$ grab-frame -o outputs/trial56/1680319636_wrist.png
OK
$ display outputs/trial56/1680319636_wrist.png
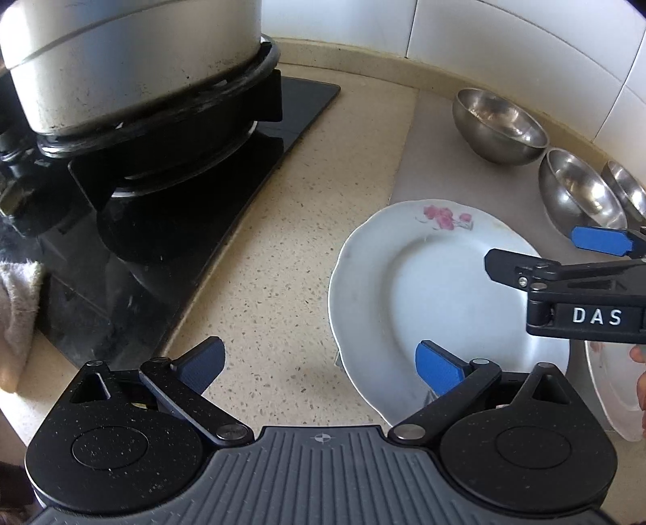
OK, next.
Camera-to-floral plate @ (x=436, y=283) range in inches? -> Estimated at 7.6 inches.
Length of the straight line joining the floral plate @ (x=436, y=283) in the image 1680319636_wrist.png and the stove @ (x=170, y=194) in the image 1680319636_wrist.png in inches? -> I'd say 8.4 inches.
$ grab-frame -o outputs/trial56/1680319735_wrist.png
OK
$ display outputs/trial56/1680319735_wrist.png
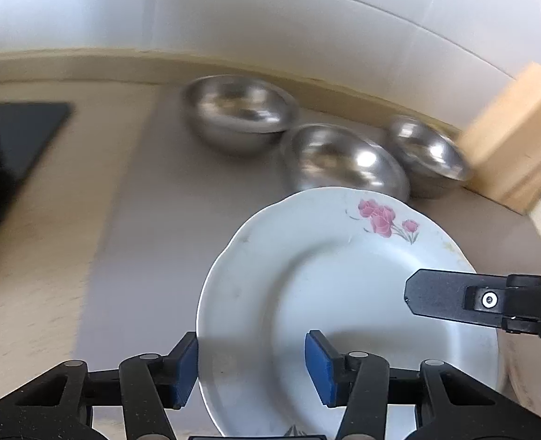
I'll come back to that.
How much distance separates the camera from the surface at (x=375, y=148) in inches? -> It's roughly 12.5 inches from the lens.
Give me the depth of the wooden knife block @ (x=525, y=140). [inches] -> 14.3 inches.
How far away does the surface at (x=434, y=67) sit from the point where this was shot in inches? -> I'd estimate 16.1 inches.
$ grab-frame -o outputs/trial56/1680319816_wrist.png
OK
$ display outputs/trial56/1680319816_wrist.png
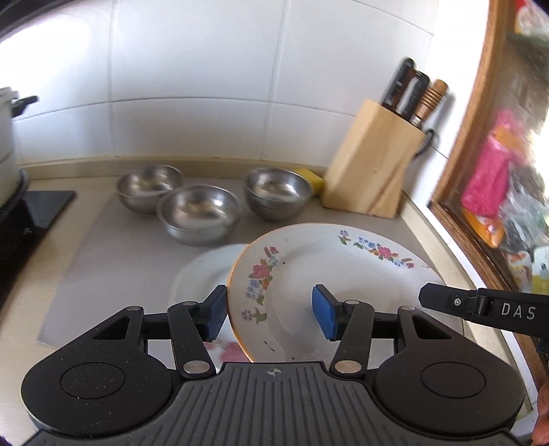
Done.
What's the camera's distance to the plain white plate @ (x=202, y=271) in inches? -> 11.5 inches or so.
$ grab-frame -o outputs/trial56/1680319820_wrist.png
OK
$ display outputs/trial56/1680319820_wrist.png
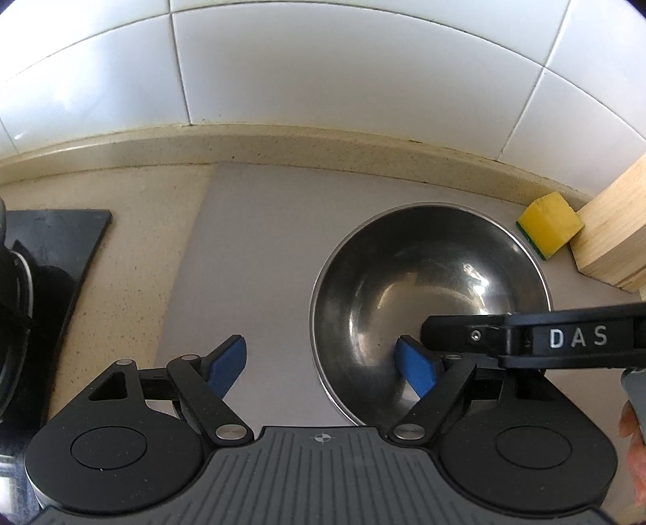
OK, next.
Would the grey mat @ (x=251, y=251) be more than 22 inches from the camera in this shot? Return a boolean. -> false
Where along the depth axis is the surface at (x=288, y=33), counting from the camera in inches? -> The depth is 7.1 inches.
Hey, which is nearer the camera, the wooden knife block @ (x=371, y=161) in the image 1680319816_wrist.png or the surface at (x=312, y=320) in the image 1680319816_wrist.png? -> The surface at (x=312, y=320) in the image 1680319816_wrist.png is closer to the camera.
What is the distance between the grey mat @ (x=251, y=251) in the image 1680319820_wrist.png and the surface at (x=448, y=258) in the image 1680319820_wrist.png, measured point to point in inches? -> approx 5.9 inches
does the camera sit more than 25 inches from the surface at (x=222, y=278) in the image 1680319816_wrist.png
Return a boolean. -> false
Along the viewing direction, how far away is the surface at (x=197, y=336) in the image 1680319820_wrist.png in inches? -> Somewhere near 7.8 inches.
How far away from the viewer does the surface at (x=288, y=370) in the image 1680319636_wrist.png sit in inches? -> Depth: 6.4 inches.
